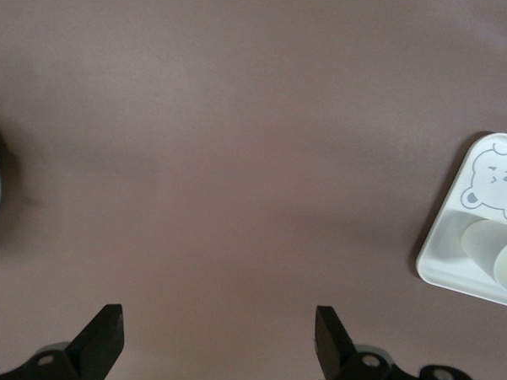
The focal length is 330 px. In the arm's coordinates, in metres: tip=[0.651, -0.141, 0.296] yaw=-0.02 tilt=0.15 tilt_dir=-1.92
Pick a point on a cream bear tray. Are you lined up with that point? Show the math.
Cream bear tray: at (462, 257)
Spot straight below the gripper: (242, 195)
Offset right in the picture ≈ 0.312 m
Offset up in the picture ≈ -0.093 m
Picture right, in the arm's axes = (cos(yaw), sin(yaw)) = (cos(-0.02), sin(-0.02)) = (1.000, -0.020)
Picture up, in the arm's axes = (-sin(yaw), cos(yaw)) = (0.020, 1.000)
Move = offset right × picture right + offset up × picture up = 0.312 × (1.000, -0.020) + (-0.093) × (0.020, 1.000) = (0.310, -0.099) m
Target = tip + move = (0.651, -0.141) + (0.310, -0.099) = (0.961, -0.240) m
Distance to move = √(0.310² + (-0.099)²) = 0.325 m
Lined up (within 0.02 m)? 0.325 ≥ 0.02, so no
